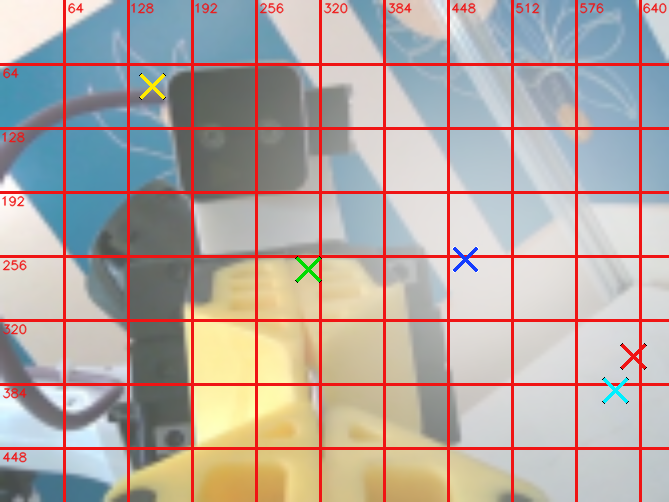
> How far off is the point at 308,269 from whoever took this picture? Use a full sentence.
The point at 308,269 sits 14.9 centimetres from the camera.
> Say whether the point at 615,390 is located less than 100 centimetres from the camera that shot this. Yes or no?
yes
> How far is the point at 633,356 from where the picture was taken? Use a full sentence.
The point at 633,356 lies at roughly 68.7 centimetres from the camera.
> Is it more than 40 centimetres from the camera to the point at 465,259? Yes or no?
yes
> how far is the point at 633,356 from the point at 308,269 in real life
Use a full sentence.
As the crow flies, the point at 308,269 to the point at 633,356 is 66.9 centimetres.
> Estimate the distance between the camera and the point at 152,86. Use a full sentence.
The camera sees the point at 152,86 at a depth of 73.6 centimetres.
